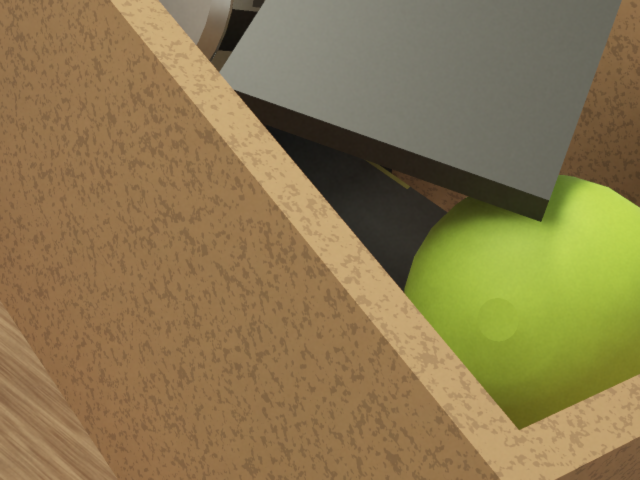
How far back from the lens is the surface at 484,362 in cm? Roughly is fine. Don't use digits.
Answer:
thirty-seven centimetres
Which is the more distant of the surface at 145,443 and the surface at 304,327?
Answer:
the surface at 145,443
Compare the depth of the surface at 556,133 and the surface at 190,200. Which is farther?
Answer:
the surface at 556,133
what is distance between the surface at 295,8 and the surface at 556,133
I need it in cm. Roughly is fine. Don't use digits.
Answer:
eight centimetres
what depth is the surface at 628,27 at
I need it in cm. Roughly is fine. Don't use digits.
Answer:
forty-five centimetres
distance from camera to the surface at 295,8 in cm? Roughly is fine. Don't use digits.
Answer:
forty centimetres
